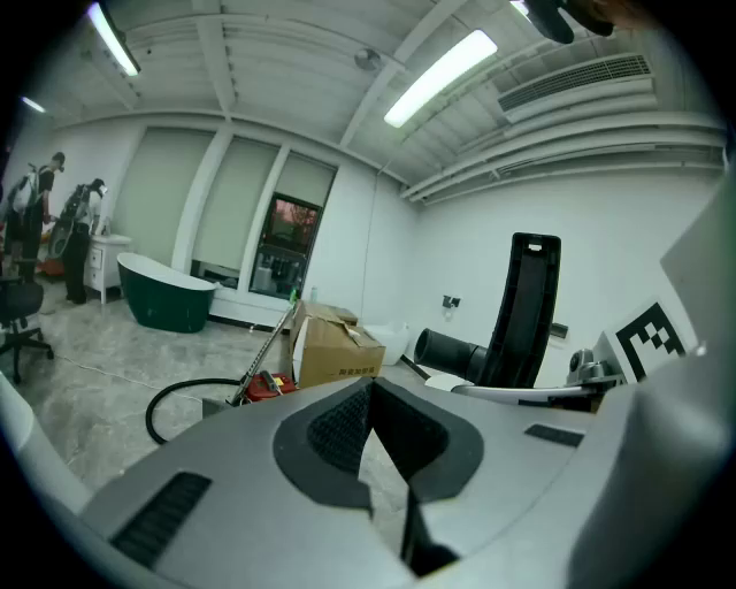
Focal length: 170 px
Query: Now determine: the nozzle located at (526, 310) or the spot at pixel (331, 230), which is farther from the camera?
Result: the spot at pixel (331, 230)
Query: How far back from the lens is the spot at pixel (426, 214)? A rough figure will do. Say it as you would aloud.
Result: two hundred sixty-nine centimetres
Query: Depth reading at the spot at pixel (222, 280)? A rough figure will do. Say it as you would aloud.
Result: two hundred eleven centimetres
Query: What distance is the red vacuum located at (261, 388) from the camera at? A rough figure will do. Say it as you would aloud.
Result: sixty-five centimetres
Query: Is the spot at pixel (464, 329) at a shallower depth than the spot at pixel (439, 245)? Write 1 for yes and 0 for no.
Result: 1
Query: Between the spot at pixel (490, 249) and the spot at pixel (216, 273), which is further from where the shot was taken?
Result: the spot at pixel (216, 273)
